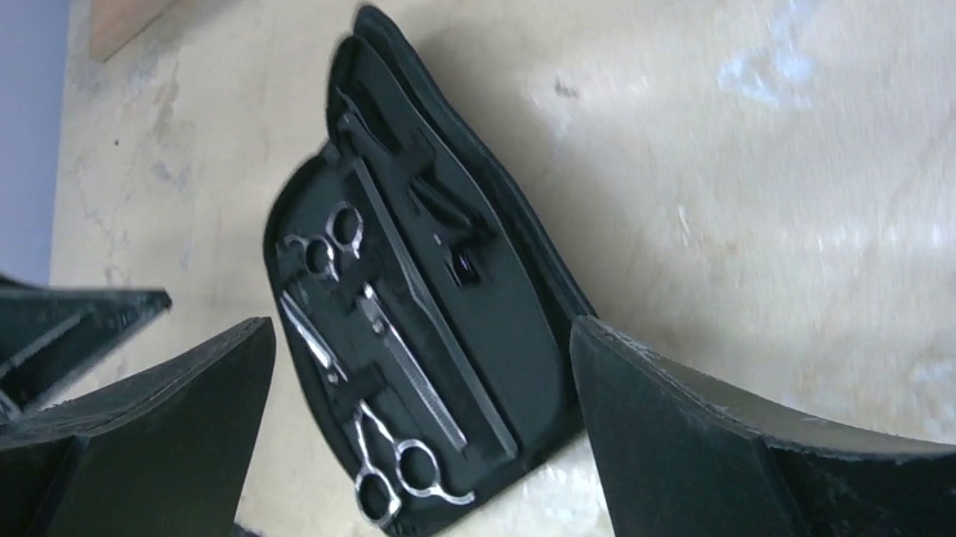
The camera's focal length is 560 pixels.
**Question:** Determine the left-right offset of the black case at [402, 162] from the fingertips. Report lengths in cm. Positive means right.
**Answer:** -0.9

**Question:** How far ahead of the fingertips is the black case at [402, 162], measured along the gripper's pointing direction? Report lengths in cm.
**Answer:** 11.7

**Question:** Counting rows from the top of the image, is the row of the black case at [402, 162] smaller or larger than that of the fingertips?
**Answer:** smaller

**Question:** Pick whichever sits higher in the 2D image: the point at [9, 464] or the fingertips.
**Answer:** the fingertips

